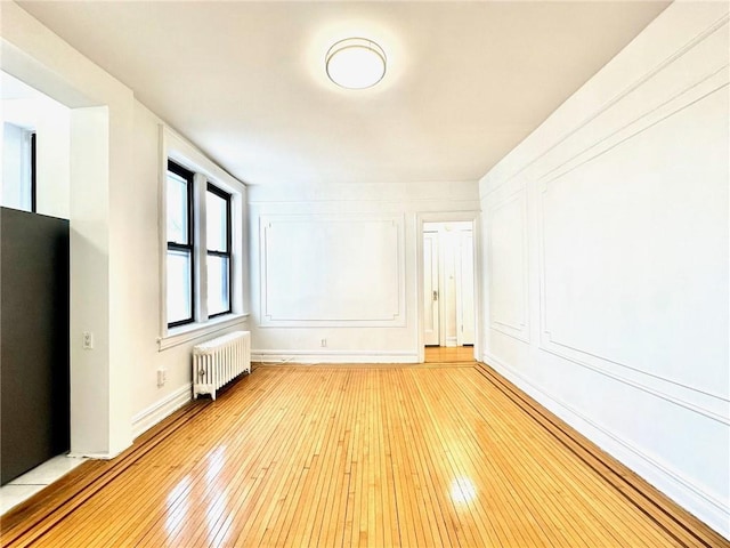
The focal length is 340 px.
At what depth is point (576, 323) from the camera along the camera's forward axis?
2.72 m

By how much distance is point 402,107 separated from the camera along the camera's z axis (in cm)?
278

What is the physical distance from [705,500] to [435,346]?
4.69 m

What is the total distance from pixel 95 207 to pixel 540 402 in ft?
13.2

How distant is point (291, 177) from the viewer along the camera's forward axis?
473 cm

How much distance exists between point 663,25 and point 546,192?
4.76 feet

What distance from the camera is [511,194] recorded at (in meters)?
3.92

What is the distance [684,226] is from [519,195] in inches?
80.0

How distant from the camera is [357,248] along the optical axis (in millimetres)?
5055

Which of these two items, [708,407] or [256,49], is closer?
[708,407]

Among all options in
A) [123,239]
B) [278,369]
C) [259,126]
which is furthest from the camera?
[278,369]

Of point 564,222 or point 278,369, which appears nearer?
point 564,222

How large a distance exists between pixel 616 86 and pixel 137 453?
4052 mm

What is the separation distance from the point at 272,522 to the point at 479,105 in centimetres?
314

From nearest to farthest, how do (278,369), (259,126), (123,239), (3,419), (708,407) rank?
(708,407)
(3,419)
(123,239)
(259,126)
(278,369)

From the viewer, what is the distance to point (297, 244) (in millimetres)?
5086

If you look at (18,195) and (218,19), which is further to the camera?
(18,195)

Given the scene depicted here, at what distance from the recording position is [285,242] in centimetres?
509

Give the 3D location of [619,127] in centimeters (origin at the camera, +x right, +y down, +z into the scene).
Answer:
(165, -95, 222)

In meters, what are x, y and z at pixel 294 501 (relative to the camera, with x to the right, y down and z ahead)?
(-0.38, 1.24, 1.87)

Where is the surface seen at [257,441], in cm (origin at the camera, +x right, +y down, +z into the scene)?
(-82, 127, 259)

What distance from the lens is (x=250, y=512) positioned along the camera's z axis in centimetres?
179

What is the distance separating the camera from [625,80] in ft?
6.97
